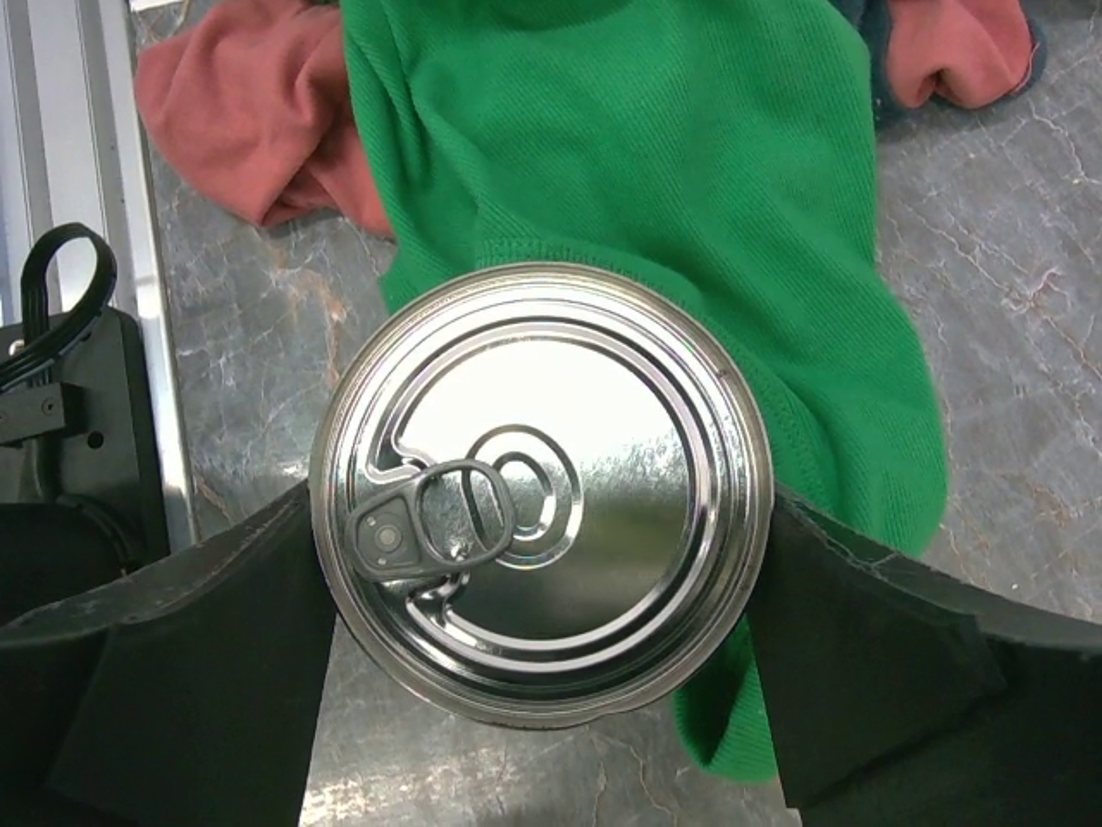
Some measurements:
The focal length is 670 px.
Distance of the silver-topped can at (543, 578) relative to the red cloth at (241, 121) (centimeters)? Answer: 20
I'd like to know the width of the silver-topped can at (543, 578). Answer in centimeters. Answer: 8
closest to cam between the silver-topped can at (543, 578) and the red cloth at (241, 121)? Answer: silver-topped can
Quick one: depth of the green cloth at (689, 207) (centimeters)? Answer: 20
